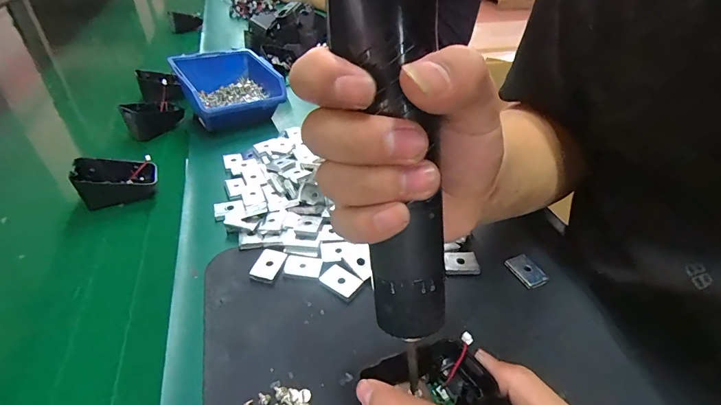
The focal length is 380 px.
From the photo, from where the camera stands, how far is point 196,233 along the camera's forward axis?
33.5 centimetres

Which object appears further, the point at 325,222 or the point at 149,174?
the point at 149,174

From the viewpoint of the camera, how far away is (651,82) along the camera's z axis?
21.1 cm

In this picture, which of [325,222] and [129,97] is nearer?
[325,222]

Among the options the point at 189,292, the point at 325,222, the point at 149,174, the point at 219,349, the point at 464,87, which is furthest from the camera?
the point at 149,174

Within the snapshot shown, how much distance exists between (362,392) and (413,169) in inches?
4.48

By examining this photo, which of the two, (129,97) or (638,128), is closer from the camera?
(638,128)

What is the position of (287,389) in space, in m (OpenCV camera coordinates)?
(-0.043, 0.110, 0.226)

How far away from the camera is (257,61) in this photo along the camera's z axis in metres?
0.535

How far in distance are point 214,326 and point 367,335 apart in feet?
0.340

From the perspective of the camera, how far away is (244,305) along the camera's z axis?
27.4cm

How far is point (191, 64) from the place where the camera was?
19.92 inches

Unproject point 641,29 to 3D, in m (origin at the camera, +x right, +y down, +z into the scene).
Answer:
(0.151, -0.093, 0.206)

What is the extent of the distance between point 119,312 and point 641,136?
0.379m

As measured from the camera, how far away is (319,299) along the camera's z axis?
281mm

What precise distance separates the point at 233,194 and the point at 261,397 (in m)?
0.211

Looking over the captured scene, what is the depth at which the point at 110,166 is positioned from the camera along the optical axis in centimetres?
37.9

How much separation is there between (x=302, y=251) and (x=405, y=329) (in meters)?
0.156

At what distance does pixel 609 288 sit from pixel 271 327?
0.789 ft

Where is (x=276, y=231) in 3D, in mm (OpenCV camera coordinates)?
(-72, 25, 330)

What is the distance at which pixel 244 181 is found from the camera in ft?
1.272

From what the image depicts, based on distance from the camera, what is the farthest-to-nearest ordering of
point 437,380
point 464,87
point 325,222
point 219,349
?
point 325,222 → point 219,349 → point 437,380 → point 464,87

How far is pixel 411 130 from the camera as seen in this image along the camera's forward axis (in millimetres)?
138
